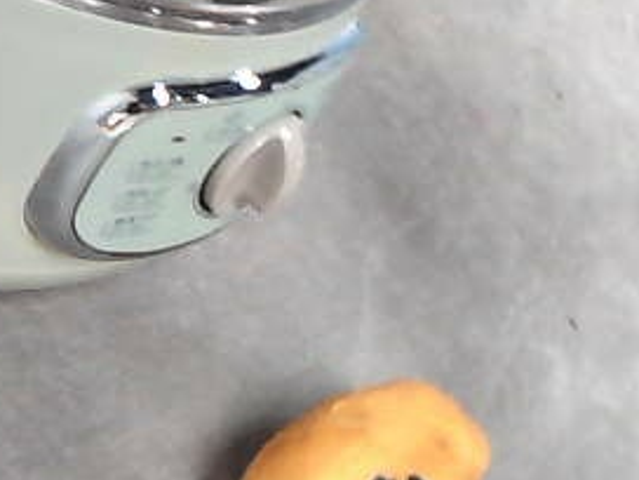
Input: Which way does the knob slide in the picture if it's pulled away from the tan potato, right or left?
Output: left
Input: Nudge the knob a little rightward in the picture: are the tan potato and the knob then further apart or closer together?
Output: closer together
